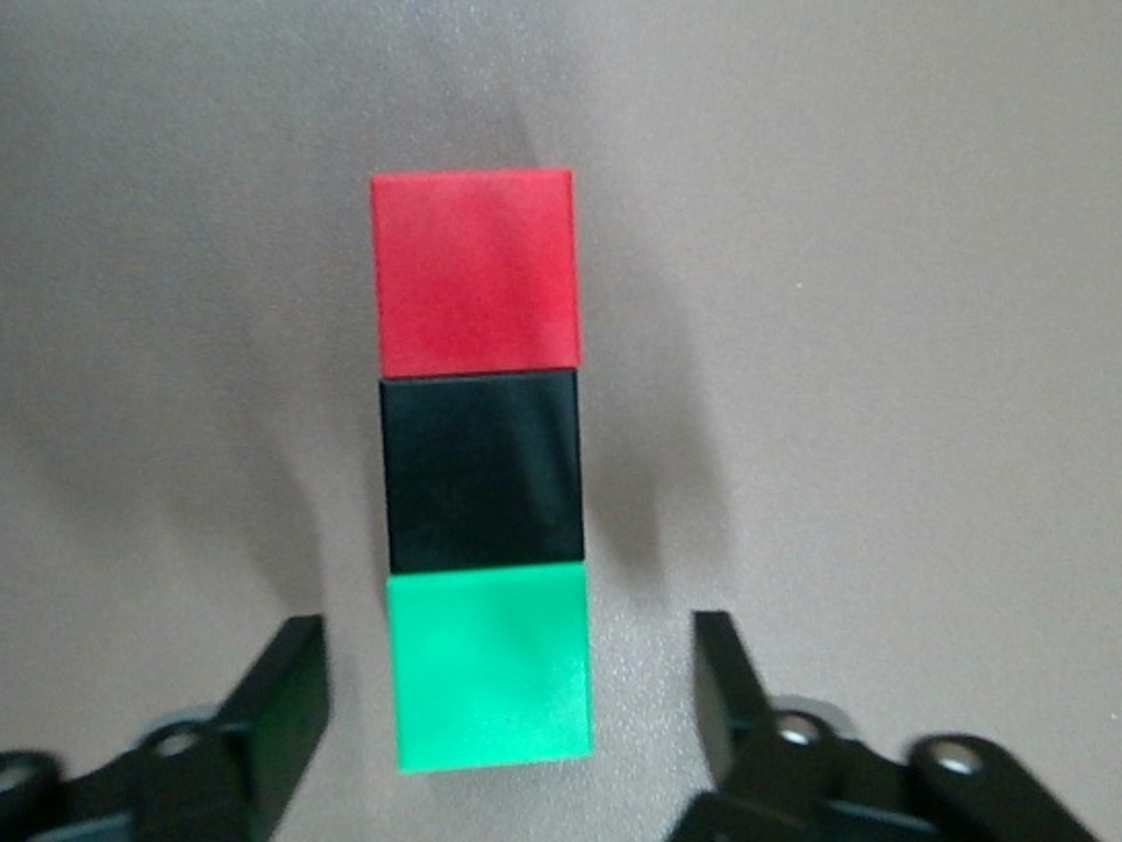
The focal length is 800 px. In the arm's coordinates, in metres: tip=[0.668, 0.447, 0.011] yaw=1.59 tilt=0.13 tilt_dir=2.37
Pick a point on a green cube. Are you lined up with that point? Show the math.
Green cube: at (489, 644)
Spot straight below the gripper: (509, 640)
Offset right in the image ≈ -0.005 m
Offset up in the image ≈ 0.010 m
Image right, in the arm's axes = (cos(yaw), sin(yaw)) = (cos(1.59), sin(1.59)) = (-0.019, 1.000)
Image up, in the arm's axes = (-sin(yaw), cos(yaw)) = (-1.000, -0.019)
Move = offset right * image right + offset up * image up = -0.005 * (-0.019, 1.000) + 0.010 * (-1.000, -0.019) = (-0.010, -0.005) m
Goal = tip + move = (0.668, 0.447) + (-0.010, -0.005) = (0.658, 0.442) m
Length of the move = sqrt((-0.010)^2 + (-0.005)^2) = 0.011 m
Lined up (within 0.02 m)? 0.011 < 0.02, so yes
